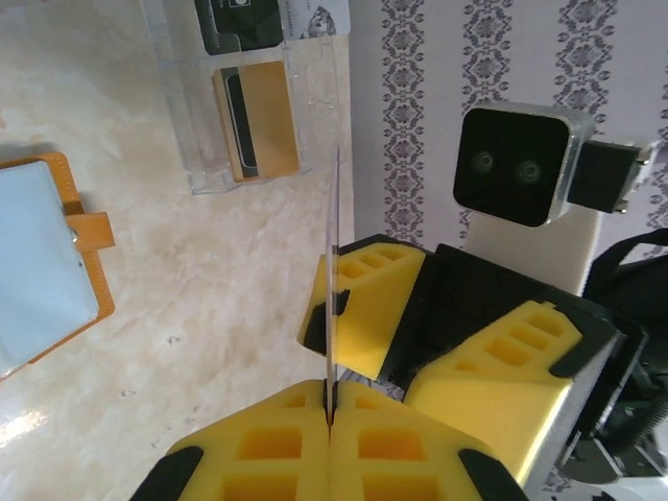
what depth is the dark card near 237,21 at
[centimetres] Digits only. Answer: 29.6
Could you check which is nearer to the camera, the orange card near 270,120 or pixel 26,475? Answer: pixel 26,475
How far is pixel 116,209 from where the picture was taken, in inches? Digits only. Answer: 10.6
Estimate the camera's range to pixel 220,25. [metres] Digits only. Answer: 0.296
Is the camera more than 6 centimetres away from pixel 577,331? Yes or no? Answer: Yes
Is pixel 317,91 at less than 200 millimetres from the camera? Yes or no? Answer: No
